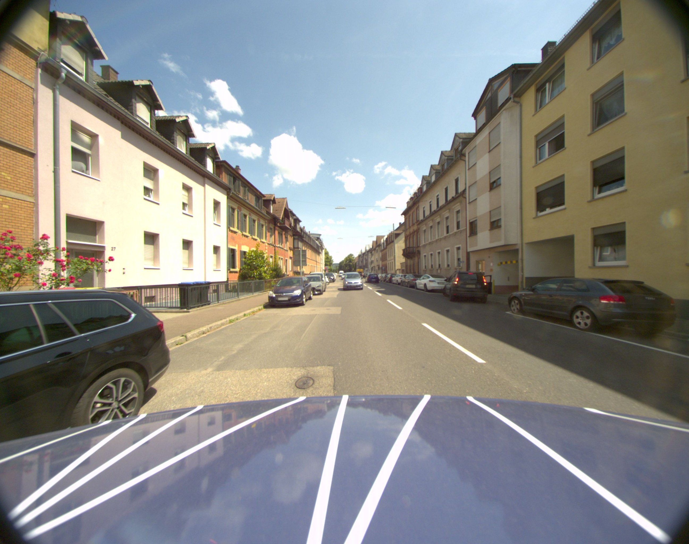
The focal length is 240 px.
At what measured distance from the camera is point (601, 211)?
9583 mm

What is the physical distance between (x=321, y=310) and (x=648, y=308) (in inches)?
381

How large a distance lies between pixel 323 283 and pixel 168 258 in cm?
993

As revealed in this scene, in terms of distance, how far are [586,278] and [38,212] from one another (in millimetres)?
19513

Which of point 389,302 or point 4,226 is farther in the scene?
point 389,302

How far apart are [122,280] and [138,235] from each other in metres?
2.07

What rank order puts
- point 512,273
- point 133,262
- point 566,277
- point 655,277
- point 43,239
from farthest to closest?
point 512,273 > point 566,277 > point 133,262 > point 655,277 > point 43,239

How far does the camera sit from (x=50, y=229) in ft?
24.1

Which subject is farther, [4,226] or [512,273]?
[512,273]

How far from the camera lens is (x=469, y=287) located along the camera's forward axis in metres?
12.1

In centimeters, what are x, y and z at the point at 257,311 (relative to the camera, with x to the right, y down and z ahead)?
(-388, 161, 1069)

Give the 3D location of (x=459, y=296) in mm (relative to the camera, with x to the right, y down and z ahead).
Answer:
(5765, 1108, 12213)

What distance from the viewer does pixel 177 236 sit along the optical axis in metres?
12.8

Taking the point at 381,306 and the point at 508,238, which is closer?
the point at 381,306

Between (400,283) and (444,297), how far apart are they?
46.2 feet

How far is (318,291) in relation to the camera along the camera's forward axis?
17325 mm

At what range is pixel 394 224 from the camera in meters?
50.0

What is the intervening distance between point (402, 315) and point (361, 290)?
41.7 ft

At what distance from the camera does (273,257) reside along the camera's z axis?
28.7 metres

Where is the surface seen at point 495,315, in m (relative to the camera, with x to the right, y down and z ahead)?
(5.82, 1.58, 9.42)

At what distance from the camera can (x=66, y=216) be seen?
25.4 ft

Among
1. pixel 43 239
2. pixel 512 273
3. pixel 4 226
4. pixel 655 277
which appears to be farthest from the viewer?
pixel 512 273

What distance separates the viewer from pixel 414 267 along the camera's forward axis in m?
37.4
